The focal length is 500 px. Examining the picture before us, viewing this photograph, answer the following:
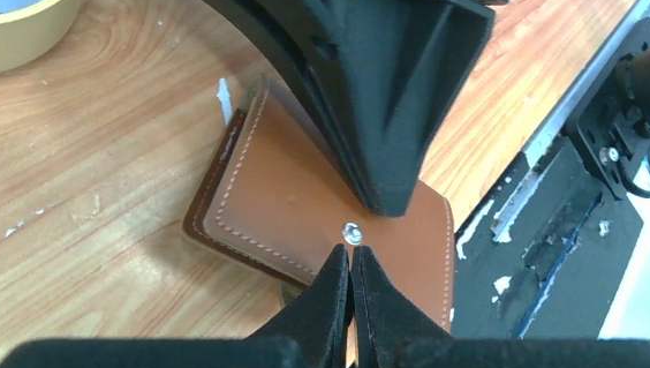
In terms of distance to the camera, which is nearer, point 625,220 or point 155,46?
point 155,46

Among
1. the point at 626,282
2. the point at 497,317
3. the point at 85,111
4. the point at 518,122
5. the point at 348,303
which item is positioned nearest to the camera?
the point at 348,303

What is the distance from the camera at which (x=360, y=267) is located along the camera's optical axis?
0.122 meters

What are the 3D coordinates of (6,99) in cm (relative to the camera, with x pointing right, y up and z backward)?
(-10.0, 2.6, -16.3)

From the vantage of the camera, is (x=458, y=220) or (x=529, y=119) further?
(x=529, y=119)

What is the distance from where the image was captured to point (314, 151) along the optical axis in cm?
18.5

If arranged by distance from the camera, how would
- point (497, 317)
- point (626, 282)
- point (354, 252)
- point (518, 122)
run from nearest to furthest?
1. point (354, 252)
2. point (497, 317)
3. point (518, 122)
4. point (626, 282)

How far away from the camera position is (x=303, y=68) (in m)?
0.155

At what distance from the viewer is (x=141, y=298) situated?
170mm

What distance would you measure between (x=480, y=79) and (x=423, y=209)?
0.395ft

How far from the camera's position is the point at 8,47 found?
0.141 m

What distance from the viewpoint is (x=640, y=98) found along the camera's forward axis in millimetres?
351

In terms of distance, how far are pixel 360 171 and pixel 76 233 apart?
0.310 ft

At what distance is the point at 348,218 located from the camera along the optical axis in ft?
0.601

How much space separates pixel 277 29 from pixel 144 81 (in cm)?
6.6

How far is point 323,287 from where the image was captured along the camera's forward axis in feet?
0.353

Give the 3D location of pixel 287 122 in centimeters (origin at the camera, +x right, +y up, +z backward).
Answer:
(-1.3, 2.2, -18.3)

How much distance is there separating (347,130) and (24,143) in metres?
0.102

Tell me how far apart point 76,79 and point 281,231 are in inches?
3.47

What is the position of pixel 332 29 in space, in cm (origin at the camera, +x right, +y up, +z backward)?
(0.2, 3.9, -12.8)

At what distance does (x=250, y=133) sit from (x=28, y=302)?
85mm

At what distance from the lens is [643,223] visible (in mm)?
354

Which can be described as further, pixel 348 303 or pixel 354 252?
pixel 354 252
